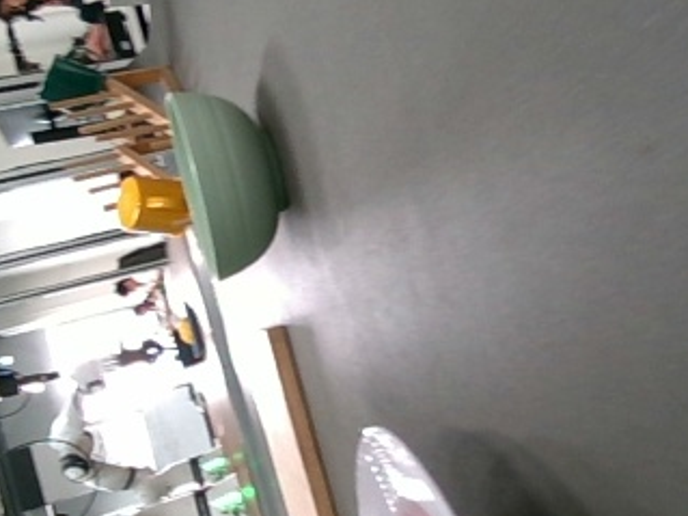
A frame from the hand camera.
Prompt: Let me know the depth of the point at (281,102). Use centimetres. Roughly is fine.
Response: Around 51 cm

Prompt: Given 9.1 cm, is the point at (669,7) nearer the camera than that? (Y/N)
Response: N

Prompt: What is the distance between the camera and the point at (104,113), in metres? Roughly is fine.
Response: Around 1.18 m

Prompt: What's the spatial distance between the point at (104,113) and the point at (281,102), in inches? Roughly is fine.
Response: Around 29 in

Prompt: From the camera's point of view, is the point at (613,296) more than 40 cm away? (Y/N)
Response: N

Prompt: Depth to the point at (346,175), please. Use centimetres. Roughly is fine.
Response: Around 41 cm

